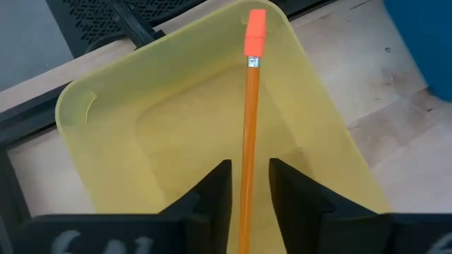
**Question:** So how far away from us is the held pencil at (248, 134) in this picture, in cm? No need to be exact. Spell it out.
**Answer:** twelve centimetres

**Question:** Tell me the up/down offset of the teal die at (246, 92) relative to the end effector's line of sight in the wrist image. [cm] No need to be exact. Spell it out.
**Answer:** teal die not visible

